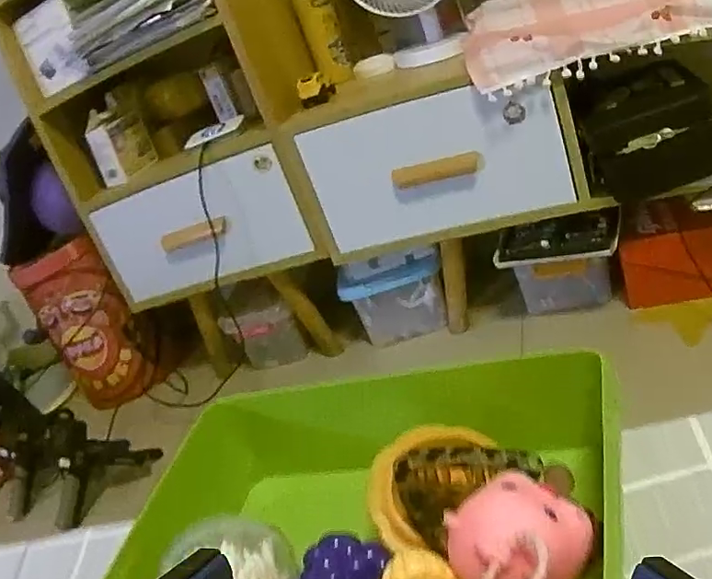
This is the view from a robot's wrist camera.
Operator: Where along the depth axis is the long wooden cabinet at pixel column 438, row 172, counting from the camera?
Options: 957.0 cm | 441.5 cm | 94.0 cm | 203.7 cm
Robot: 94.0 cm
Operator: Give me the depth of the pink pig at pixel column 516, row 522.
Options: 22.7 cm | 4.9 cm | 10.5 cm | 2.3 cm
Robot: 22.7 cm
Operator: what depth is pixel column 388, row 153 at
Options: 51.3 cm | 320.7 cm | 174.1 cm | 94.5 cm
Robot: 94.5 cm
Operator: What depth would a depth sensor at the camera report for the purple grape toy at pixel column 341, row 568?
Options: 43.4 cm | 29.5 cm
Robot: 29.5 cm
